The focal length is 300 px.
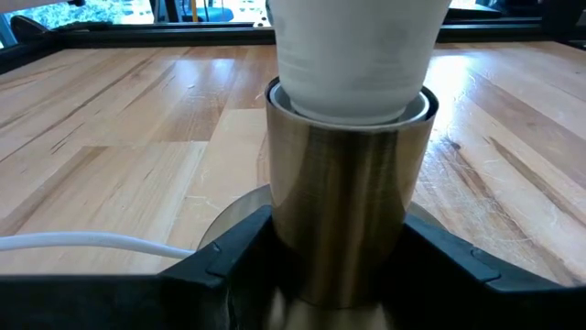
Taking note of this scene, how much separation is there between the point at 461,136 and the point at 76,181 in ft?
0.852

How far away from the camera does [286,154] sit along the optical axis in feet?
0.234

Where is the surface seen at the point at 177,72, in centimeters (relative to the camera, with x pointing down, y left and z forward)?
(-11.3, 14.3, 35.6)

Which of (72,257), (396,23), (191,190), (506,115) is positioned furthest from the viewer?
(506,115)

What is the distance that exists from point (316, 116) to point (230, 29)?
1.508 ft

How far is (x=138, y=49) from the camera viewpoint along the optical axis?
0.456 m

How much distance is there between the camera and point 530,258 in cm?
12.7

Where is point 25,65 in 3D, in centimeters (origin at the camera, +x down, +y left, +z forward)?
(-13.2, 35.6, 38.6)

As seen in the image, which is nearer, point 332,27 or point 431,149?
point 332,27

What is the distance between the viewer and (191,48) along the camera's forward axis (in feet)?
1.502

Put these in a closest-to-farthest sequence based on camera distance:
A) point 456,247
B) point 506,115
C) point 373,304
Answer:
point 456,247, point 373,304, point 506,115

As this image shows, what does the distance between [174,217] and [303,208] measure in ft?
0.337

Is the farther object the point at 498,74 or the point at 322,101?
the point at 498,74

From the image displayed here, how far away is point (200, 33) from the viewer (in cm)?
46.4

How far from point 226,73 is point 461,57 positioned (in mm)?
302

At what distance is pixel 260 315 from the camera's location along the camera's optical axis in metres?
0.082

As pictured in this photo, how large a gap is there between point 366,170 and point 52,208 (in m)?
0.178

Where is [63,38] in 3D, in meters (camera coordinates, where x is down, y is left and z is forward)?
(-0.201, 0.367, 0.464)

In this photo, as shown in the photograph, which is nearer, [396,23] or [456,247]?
[396,23]

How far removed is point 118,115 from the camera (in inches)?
10.05

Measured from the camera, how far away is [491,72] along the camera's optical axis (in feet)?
1.078

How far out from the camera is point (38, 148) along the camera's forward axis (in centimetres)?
21.2

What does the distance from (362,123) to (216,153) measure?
0.156 metres
